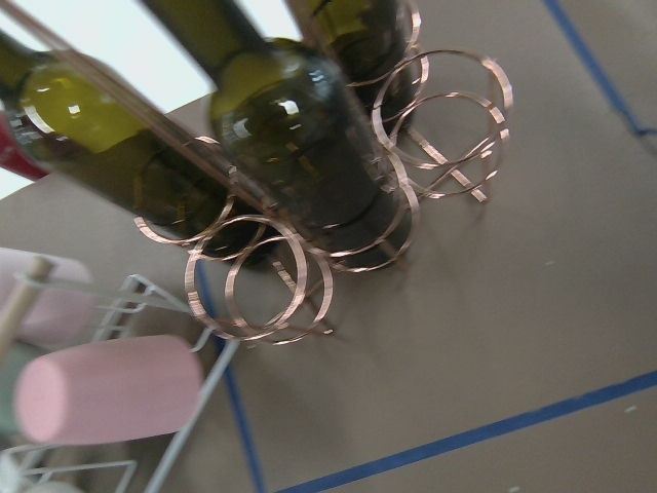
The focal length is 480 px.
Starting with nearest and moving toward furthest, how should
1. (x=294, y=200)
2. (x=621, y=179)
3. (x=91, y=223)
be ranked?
(x=294, y=200) < (x=621, y=179) < (x=91, y=223)

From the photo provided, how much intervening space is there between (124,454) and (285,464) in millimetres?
160

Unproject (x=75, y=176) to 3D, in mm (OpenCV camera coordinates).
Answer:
(-151, -44, 284)

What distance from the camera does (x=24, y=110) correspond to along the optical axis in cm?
25.6

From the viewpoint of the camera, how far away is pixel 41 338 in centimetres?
38.1

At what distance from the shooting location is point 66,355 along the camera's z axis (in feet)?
1.01

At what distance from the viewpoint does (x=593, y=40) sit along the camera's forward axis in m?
0.41

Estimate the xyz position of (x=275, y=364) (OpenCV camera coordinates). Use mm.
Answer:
(-47, 101, 422)

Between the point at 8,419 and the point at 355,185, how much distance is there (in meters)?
0.33

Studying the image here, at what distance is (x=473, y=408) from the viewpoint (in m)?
0.37

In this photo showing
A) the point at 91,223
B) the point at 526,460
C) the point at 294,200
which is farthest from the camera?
the point at 91,223

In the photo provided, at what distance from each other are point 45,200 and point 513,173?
1.633 ft

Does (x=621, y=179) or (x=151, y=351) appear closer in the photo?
(x=151, y=351)

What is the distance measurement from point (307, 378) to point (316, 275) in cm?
9.0

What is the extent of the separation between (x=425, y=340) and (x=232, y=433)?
0.616ft

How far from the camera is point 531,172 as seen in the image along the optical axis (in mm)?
397

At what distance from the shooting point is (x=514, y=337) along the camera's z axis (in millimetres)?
372

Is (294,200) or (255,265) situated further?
(255,265)

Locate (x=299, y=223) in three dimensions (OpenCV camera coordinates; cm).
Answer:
(-1.8, -1.6, 29.7)

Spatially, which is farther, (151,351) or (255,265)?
(255,265)

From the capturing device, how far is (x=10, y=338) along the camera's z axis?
307 millimetres

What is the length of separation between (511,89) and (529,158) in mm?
66

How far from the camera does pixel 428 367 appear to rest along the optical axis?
386mm
